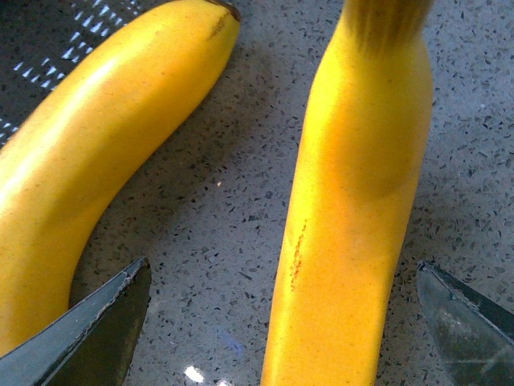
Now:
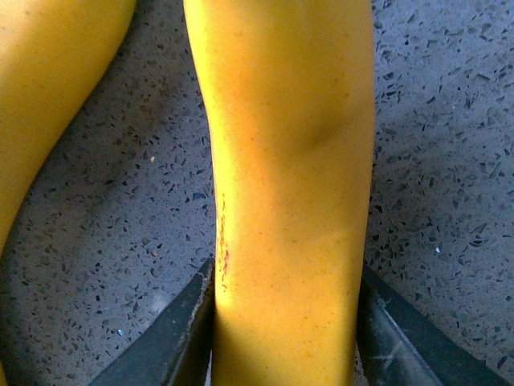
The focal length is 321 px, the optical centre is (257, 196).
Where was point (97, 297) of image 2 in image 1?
[157, 291]
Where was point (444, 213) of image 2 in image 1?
[444, 254]
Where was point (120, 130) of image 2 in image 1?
[194, 157]
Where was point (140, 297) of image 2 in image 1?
[194, 294]
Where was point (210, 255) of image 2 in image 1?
[258, 266]
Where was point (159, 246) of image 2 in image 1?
[216, 255]
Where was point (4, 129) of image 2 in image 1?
[118, 151]
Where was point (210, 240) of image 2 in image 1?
[259, 254]
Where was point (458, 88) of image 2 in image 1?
[463, 161]
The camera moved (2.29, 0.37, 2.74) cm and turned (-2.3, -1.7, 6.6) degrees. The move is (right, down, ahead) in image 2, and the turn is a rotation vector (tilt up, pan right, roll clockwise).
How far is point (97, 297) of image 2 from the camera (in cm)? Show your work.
Same point in image 1: (157, 291)
Lens distortion: small
Without the rotation = (157, 291) rotated by (2.3, 1.7, -6.6) degrees = (179, 287)
Disparity in x = 179 - 97 = 82 px
Pixels from centre = 179 - 257 = -78 px
Depth = (focal length · move right - pixels from centre · move ahead) / disparity = (321 · 2.29 - (-78) · 2.74) / 82 = (735.09 - (-213.72)) / 82 = 948.81 / 82 = 11.6 cm
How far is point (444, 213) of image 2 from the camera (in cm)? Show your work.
Same point in image 1: (444, 254)
Lens distortion: small
Without the rotation = (444, 254) rotated by (2.3, 1.7, -6.6) degrees = (461, 219)
Disparity in x = 461 - 444 = 17 px
Pixels from centre = 461 - 257 = 204 px
Depth = (focal length · move right - pixels from centre · move ahead) / disparity = (321 · 2.29 - 204 · 2.74) / 17 = (735.09 - 558.96) / 17 = 176.13 / 17 = 10.4 cm
